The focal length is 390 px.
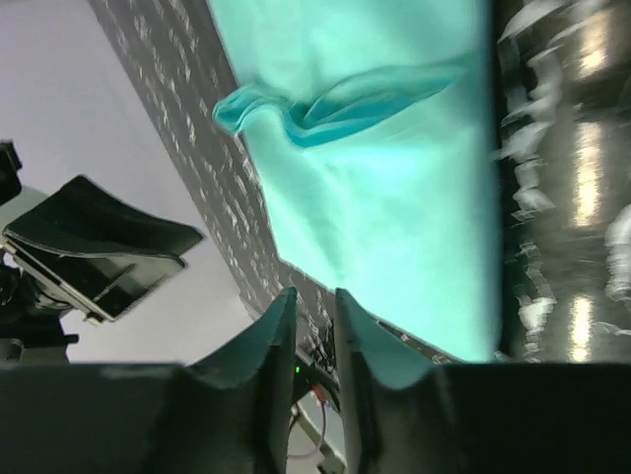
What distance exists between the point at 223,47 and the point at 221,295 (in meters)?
0.740

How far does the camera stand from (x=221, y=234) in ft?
2.530

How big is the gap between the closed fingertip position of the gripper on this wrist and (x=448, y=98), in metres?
0.096

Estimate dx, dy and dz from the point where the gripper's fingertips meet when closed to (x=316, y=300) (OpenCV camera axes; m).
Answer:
(-0.001, 0.057, 0.347)

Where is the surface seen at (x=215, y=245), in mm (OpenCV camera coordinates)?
(-244, 10, 905)

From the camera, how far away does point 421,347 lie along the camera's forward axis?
0.313 metres

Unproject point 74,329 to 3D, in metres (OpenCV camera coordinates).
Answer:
(-0.512, 0.184, 0.799)

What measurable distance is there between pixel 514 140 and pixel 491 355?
13.9cm

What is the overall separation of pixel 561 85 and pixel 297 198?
0.217 meters

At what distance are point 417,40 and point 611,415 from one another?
160mm

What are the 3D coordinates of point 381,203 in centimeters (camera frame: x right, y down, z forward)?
(3.8, -2.3, 23.6)

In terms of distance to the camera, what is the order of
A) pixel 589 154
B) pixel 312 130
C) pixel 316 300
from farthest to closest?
1. pixel 316 300
2. pixel 312 130
3. pixel 589 154

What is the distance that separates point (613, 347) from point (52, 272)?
35.6 cm

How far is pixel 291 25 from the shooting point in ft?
0.704

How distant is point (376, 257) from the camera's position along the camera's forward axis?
0.271 metres

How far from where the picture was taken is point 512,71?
14.5 cm

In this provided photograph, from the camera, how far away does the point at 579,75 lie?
0.418 ft

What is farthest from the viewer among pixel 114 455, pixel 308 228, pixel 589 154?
pixel 308 228

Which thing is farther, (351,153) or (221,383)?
(351,153)

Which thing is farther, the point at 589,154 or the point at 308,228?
the point at 308,228

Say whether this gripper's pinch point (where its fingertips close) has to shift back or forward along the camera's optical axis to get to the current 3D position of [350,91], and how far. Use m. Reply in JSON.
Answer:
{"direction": "forward", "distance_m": 0.048}

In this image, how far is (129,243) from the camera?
295 millimetres

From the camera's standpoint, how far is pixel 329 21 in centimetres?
18.9

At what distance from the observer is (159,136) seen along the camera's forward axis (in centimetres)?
77.5

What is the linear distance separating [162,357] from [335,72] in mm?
917

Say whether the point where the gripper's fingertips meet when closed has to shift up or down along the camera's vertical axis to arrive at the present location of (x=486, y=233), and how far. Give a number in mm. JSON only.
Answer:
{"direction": "up", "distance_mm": 23}
